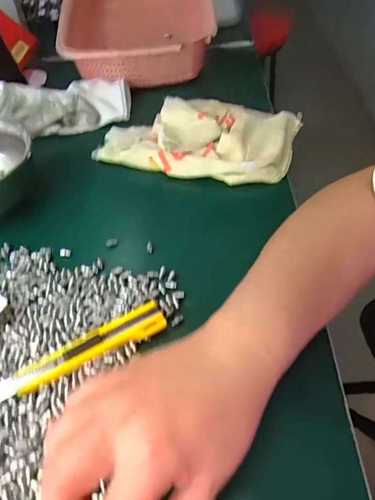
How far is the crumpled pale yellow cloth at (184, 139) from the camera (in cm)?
42.9
